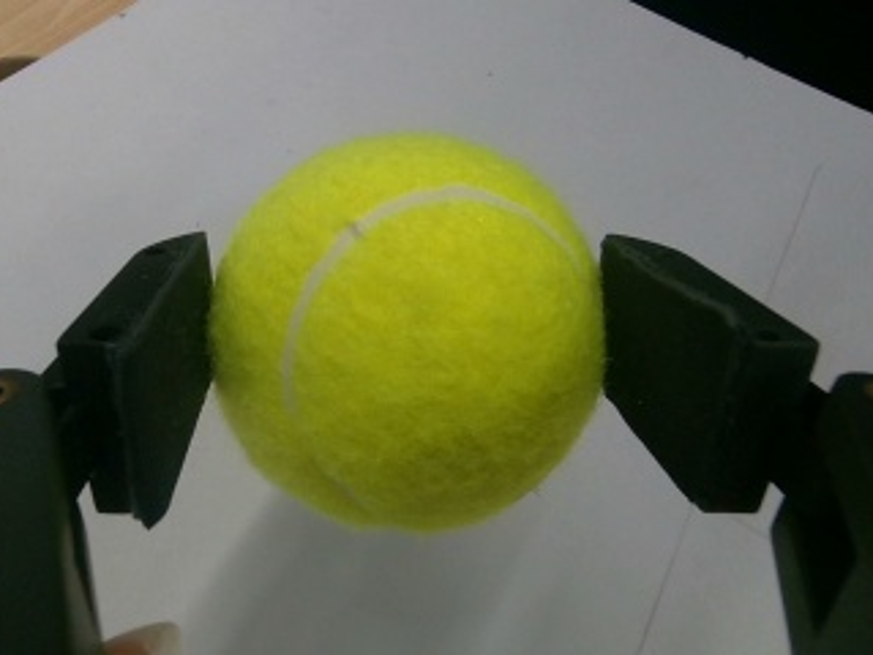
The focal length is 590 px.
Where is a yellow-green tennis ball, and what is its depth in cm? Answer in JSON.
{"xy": [407, 320], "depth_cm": 6.7}
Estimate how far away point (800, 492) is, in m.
0.071
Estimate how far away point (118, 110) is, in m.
0.239
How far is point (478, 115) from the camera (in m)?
0.265
